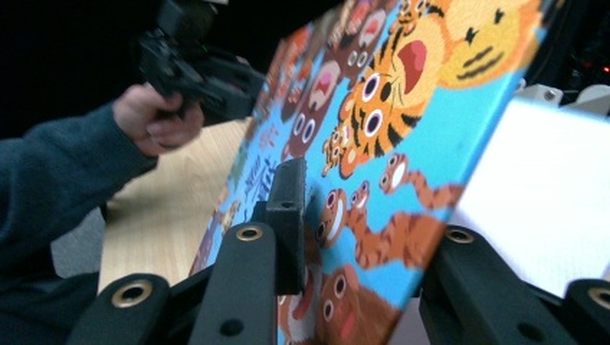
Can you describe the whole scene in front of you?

A bright blue panel covered in cartoon animals, including a tiger, is held at a tilt between black gripper jaws. Beyond it, a person in a dark sleeve grips a black device above a light wooden surface. There is a bright white surface on the right, and the background is mostly dark.

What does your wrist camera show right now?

A dark gripper is holding a colourful board or book with cartoon animals on it, while a person's hand holds another dark device at the far side.

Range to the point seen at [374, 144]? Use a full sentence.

The point seen at [374, 144] sits 3 inches from the camera.

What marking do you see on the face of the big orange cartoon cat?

Black stripes

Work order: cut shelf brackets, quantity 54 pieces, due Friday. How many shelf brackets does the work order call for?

The work order calls for 54 pieces.

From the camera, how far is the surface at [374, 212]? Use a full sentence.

By my estimate, the surface at [374, 212] is 3 inches from the camera.

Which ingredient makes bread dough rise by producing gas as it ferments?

Yeast

